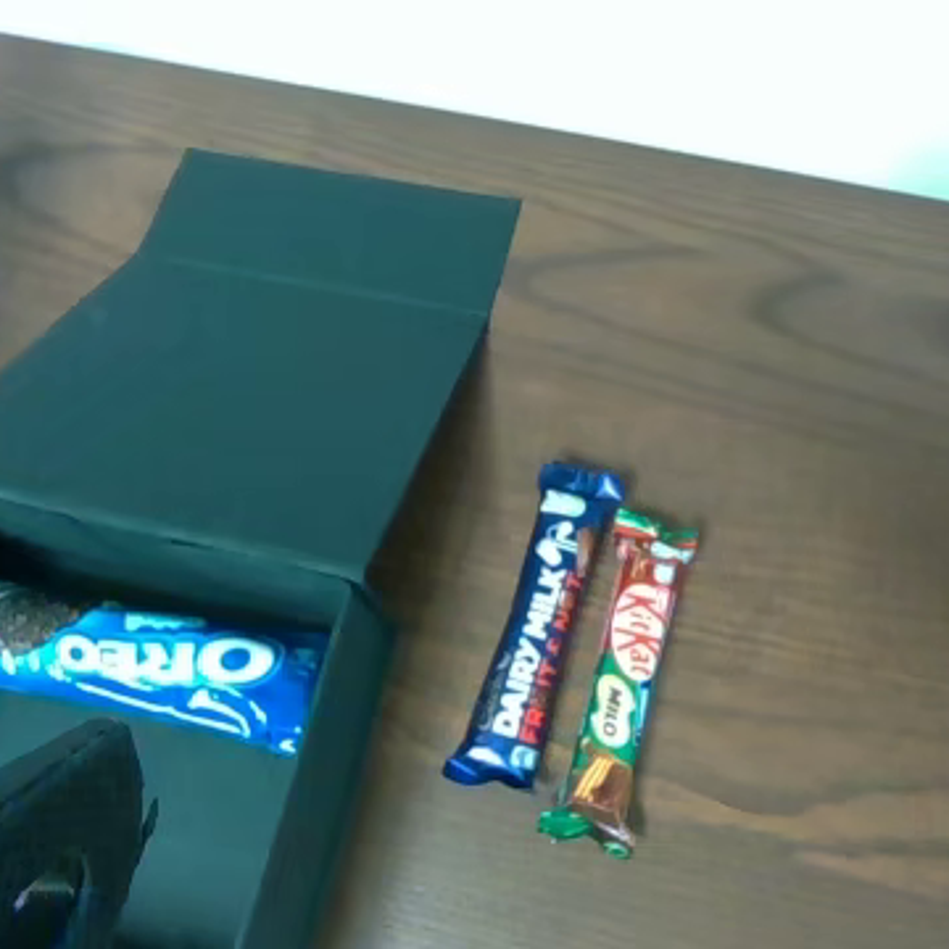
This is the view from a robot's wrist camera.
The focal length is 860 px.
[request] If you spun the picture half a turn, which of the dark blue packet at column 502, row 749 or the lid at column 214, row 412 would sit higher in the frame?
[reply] the dark blue packet
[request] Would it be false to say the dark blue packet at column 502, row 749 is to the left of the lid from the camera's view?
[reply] yes
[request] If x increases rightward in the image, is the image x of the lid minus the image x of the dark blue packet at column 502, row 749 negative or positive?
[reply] negative
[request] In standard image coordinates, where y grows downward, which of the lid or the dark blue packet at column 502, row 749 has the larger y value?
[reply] the dark blue packet
